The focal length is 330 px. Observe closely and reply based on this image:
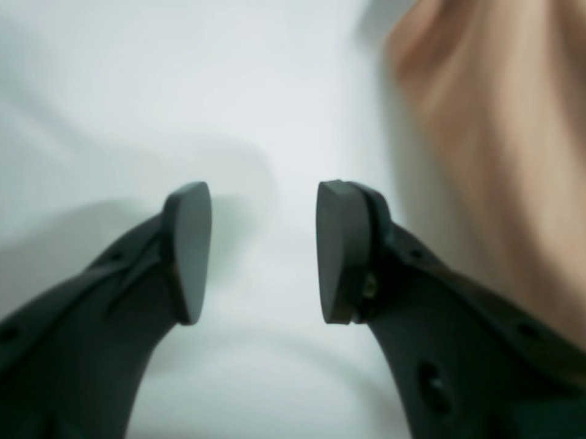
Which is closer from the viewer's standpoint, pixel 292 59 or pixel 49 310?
pixel 49 310

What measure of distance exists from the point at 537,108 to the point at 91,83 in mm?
220

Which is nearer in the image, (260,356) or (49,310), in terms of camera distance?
(49,310)

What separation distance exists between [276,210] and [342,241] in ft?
0.309

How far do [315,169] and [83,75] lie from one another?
0.450ft

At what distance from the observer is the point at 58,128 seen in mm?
180

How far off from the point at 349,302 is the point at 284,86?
116 millimetres

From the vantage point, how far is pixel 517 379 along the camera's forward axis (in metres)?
0.055

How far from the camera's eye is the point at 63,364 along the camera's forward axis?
0.057m

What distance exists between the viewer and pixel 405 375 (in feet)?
0.276

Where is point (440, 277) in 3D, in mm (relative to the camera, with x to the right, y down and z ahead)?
(32, 13, 73)

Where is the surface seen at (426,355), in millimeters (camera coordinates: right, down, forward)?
(30, 31, 76)

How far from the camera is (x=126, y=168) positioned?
18.2cm

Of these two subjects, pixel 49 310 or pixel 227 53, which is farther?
pixel 227 53

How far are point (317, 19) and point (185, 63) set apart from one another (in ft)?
0.225

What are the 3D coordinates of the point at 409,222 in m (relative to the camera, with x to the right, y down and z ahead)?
(0.058, 0.002, 0.169)

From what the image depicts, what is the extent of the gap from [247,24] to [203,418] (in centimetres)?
22.8

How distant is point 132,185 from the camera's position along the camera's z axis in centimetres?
18.4

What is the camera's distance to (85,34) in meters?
0.171

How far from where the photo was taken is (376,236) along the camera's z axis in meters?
0.086

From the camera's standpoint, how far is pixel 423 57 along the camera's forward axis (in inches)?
6.14
